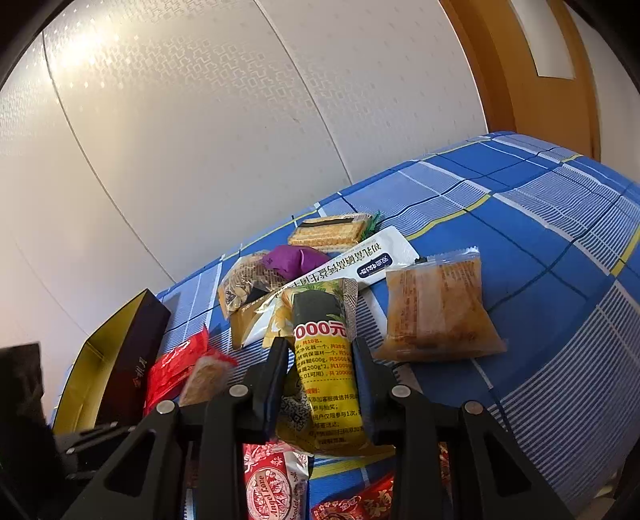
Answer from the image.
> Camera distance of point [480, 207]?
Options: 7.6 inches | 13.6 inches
7.6 inches
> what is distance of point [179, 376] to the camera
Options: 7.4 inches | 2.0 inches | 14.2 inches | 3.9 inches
7.4 inches
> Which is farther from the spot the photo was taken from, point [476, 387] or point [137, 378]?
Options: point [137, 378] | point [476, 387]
point [137, 378]
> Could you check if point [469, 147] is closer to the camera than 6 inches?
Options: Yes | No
No
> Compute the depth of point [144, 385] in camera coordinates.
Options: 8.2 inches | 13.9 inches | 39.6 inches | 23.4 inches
8.2 inches
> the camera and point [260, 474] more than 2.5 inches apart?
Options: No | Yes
Yes
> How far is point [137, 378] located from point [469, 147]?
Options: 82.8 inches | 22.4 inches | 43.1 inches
22.4 inches
